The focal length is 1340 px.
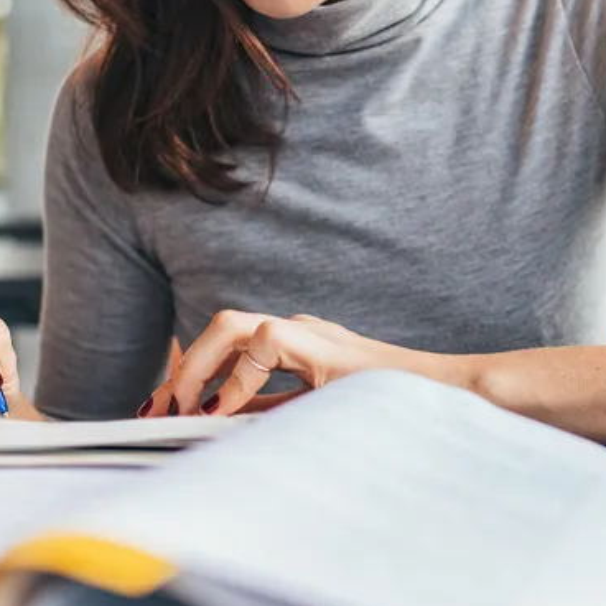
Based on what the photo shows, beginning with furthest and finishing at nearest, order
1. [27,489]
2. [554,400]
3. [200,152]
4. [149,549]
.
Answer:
[200,152]
[554,400]
[27,489]
[149,549]

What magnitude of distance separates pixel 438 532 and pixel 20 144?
5.37 meters

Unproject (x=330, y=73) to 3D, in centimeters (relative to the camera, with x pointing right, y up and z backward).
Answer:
(2, 20, -119)

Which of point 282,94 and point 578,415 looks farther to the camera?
point 282,94

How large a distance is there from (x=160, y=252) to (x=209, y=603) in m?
0.91

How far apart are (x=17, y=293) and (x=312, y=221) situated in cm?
57

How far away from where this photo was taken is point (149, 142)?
1163 mm

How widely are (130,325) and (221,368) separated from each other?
0.45m

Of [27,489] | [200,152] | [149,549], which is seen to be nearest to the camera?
[149,549]

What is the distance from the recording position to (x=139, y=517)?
12.4 inches

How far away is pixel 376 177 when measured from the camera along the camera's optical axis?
117 centimetres

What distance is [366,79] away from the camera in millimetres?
1185

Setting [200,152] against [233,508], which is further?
[200,152]

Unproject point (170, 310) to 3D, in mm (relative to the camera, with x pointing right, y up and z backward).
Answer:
(-129, -7, -1295)

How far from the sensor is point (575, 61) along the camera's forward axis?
1.15 m

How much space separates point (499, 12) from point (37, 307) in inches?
30.2

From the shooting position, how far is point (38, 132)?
5536 mm

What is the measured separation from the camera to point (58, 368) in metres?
1.22

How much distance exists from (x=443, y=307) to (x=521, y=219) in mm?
100

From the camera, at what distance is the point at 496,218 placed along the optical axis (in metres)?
1.16

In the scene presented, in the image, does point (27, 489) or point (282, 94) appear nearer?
point (27, 489)

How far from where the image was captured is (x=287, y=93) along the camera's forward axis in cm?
118

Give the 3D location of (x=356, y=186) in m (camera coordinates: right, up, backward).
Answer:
(0.05, 0.10, -1.18)
